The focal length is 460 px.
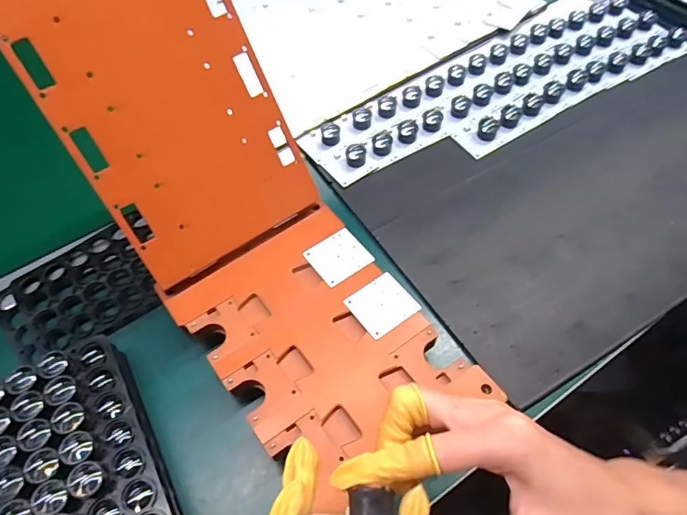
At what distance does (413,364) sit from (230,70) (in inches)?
10.65

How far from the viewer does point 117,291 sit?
1.360 ft

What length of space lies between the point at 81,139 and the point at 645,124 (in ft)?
1.842

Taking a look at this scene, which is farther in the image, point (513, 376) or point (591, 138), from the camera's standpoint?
point (591, 138)

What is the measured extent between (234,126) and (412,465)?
0.295 meters

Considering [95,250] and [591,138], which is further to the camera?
[591,138]

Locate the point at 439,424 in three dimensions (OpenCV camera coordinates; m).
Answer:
(0.049, 0.086, 0.230)

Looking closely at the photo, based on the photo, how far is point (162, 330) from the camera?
40.3 cm

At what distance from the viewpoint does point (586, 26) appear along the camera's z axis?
0.629 m

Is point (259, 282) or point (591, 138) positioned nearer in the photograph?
point (259, 282)

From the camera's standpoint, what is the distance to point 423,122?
524 millimetres

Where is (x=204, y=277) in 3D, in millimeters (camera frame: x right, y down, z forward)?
(-120, 18, 395)

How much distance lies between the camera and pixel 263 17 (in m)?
0.650

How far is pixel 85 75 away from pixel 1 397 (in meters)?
0.238

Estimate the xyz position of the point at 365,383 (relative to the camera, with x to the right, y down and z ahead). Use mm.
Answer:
(17, 97, 342)

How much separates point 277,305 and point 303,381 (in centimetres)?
7.0

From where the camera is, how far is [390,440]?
22.7cm

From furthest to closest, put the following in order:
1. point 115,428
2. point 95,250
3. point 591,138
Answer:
point 591,138, point 95,250, point 115,428

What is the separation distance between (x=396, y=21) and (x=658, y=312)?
18.70 inches

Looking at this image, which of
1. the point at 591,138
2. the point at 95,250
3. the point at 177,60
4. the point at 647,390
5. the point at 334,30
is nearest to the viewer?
the point at 177,60

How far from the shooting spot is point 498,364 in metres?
0.379

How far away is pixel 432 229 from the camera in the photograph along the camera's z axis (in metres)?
0.460

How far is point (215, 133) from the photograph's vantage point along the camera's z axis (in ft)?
1.242
